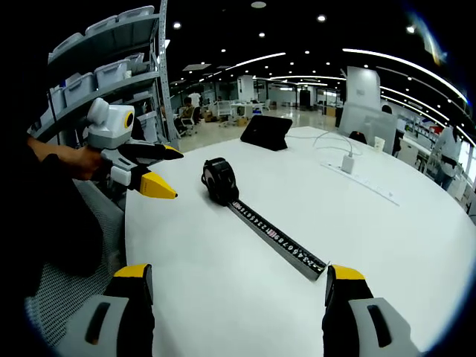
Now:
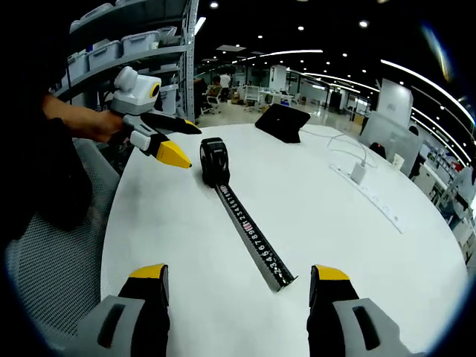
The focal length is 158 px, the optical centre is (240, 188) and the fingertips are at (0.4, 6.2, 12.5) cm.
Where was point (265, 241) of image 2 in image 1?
[292, 241]
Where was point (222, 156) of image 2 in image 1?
[230, 174]
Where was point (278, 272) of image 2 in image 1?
[311, 264]
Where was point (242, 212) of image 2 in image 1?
[262, 221]
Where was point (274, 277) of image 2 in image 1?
[311, 269]
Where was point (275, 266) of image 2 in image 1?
[307, 260]
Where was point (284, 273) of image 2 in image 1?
[317, 263]
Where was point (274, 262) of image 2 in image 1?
[305, 256]
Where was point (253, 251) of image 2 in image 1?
[285, 253]
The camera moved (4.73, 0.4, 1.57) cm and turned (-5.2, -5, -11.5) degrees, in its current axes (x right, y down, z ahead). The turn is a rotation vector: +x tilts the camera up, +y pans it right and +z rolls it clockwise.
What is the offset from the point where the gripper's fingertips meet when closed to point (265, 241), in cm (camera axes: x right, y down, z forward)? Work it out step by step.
In image 1: (292, 241)
Lens distortion: small
Corrected for the turn = (292, 241) rotated by (5.2, 5, 11.5) degrees = (296, 237)
Disparity in x = 296 − 265 = 31 px
Pixels from centre = 296 − 240 = 56 px
Depth = (focal length × move right − pixels from centre × move ahead) ÷ disparity = (158 × 4.73 − 56 × 1.57) ÷ 31 = (747.34 − 87.92) ÷ 31 = 659.42 ÷ 31 = 21.3 cm
Right of the camera ≈ 3.7 cm
Down from the camera ≈ 7.5 cm
Offset = (right, down, depth) − fingertips = (3.7, 7.5, 21.3) − (0.4, 6.2, 12.5) = (3.3, 1.3, 8.8) cm
If I closed now, would that point be between the fingertips? no
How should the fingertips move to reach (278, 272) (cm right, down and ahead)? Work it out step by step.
In image 1: (311, 264)
Lens distortion: too large to triangulate
Depth ≈ 16.9 cm
Right of the camera ≈ 4.7 cm
Down from the camera ≈ 10.3 cm
Offset = (right, down, depth) − fingertips = (4.7, 10.3, 16.9) − (0.4, 6.2, 12.5) = (4.3, 4.1, 4.4) cm
If I closed now, would that point be between the fingertips? no
